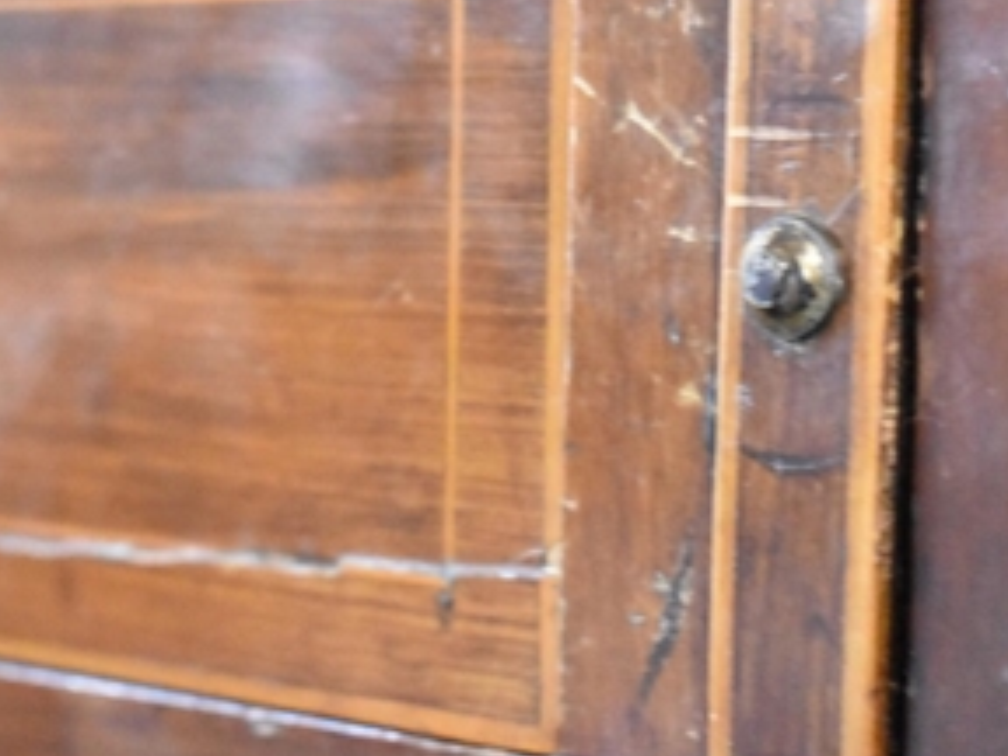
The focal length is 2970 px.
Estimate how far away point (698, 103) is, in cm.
34.5
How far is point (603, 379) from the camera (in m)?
0.35
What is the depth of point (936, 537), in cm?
33.0
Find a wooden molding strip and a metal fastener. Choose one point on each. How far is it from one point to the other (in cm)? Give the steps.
Wooden molding strip: pixel (831, 372), depth ≈ 33.4 cm
Metal fastener: pixel (792, 278), depth ≈ 33.3 cm
Gap in the image plane ≈ 1.1 cm
Depth gap = 33.4 - 33.3 = 0.1 cm
Total distance = √(gap in the image plane² + depth gap²) = √(1.1² + 0.1²) = 1.1 cm
